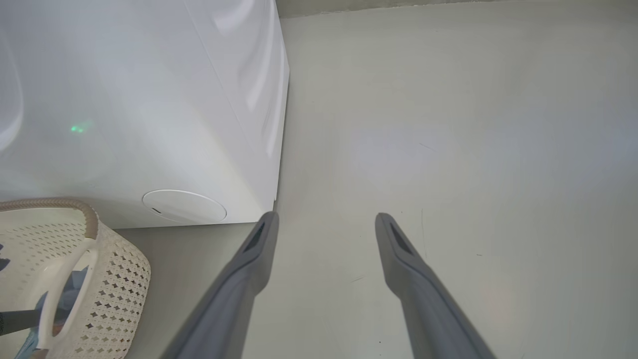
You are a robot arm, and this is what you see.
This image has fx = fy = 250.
[INFO] real distance pixel (164, 40) to pixel (390, 331): 14.5 inches
[INFO] distance camera to pixel (390, 331): 11.8 inches
[INFO] pixel (582, 285) observed depth: 11.7 inches
[INFO] Euclidean pixel (434, 89)–pixel (89, 202): 25.5 inches
[INFO] measured depth of pixel (363, 18): 28.6 inches
